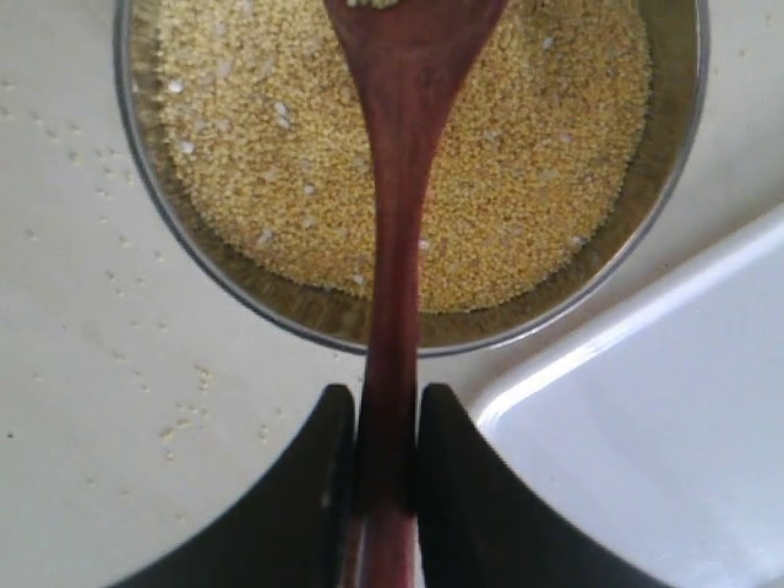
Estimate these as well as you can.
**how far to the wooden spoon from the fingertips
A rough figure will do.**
Looks like 7 centimetres.

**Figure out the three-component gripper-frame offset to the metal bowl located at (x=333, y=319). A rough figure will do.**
Go 1 centimetre to the left, 0 centimetres up and 5 centimetres forward.

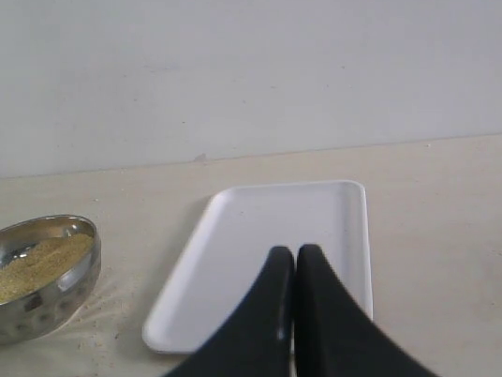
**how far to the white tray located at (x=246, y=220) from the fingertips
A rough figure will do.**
Looks like 43 centimetres.

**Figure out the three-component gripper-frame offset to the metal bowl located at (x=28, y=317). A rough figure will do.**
Go 21 centimetres to the left, 18 centimetres down and 21 centimetres forward.

